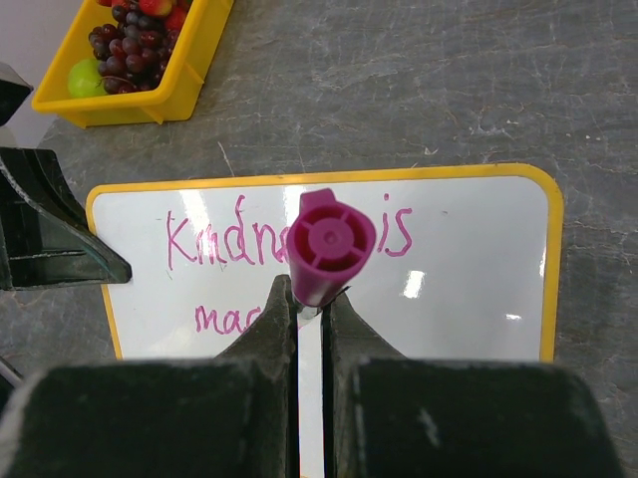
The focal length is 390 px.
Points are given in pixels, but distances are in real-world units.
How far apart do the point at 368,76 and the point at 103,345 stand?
399 mm

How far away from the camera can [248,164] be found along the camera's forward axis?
0.426 metres

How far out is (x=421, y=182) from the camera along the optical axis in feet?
0.631

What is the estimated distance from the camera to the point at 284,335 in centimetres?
9.2

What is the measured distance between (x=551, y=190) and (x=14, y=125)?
0.737 m

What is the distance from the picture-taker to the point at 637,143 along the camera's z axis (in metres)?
0.294

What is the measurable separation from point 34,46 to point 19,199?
49.5cm

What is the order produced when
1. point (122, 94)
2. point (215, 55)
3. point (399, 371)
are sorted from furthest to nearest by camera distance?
point (215, 55), point (122, 94), point (399, 371)

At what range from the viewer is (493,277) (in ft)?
0.608

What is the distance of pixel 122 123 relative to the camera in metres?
0.536

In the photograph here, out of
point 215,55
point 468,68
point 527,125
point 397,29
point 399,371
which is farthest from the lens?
point 215,55

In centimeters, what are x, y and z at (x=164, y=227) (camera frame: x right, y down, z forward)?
(-10.1, -0.8, 25.8)

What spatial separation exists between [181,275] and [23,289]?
0.398 feet

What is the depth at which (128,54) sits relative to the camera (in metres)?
0.468

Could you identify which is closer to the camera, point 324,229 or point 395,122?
point 324,229

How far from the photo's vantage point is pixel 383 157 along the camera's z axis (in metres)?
0.369

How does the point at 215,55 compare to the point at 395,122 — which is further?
the point at 215,55

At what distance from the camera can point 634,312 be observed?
25.7cm

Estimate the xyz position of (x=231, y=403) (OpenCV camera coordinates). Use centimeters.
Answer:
(-0.7, 1.4, 3.4)

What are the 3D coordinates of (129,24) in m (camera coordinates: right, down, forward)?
(-0.248, -0.284, 0.507)

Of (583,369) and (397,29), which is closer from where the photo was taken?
(583,369)

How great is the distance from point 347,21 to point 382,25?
46 millimetres

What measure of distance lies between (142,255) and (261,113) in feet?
0.798
